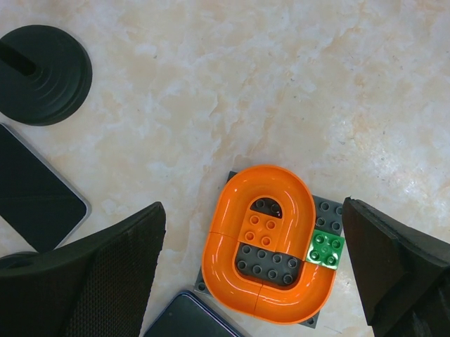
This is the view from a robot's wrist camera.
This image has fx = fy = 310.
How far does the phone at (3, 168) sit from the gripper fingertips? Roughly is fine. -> 32cm
